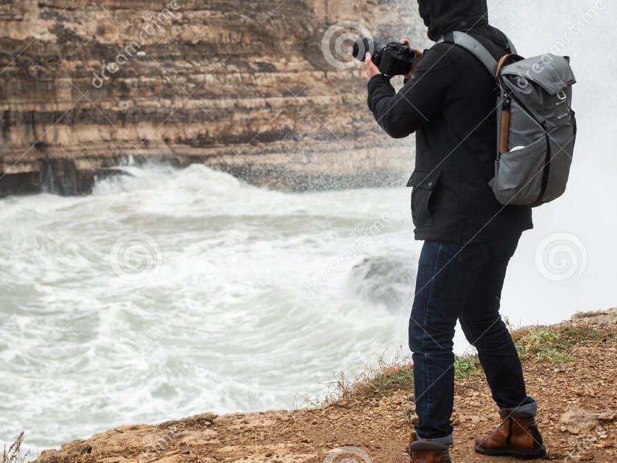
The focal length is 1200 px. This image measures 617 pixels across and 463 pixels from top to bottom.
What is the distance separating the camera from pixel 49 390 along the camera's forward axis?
1518 cm

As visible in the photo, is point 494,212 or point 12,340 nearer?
point 494,212

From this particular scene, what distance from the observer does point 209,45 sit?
1542 inches

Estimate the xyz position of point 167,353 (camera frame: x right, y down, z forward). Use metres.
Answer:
(-1.92, 1.65, 16.36)

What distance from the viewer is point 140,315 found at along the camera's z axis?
63.3 feet

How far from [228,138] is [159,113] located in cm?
239

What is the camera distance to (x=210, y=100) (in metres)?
38.2

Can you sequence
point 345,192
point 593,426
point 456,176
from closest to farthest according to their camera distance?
point 456,176 → point 593,426 → point 345,192

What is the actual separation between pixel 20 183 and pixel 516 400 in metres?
31.3

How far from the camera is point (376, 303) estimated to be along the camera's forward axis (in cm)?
1785

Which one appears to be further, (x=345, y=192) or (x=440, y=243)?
(x=345, y=192)

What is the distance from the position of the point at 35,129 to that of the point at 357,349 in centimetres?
2237

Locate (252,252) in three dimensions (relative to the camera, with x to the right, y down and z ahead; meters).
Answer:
(-1.22, 0.44, 26.10)

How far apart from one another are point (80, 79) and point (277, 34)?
24.7ft

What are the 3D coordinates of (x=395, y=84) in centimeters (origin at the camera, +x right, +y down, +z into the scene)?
(285, -483, 3942)

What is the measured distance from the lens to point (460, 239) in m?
4.68

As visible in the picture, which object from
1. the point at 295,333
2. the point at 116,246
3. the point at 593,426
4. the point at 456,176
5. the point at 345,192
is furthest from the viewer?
the point at 345,192

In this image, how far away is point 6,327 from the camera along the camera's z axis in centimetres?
1903

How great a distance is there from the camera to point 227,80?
39.0m

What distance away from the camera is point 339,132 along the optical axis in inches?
1554

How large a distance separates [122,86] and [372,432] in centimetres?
3192

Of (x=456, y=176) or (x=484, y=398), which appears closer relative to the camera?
(x=456, y=176)

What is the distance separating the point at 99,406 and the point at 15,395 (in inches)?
55.7
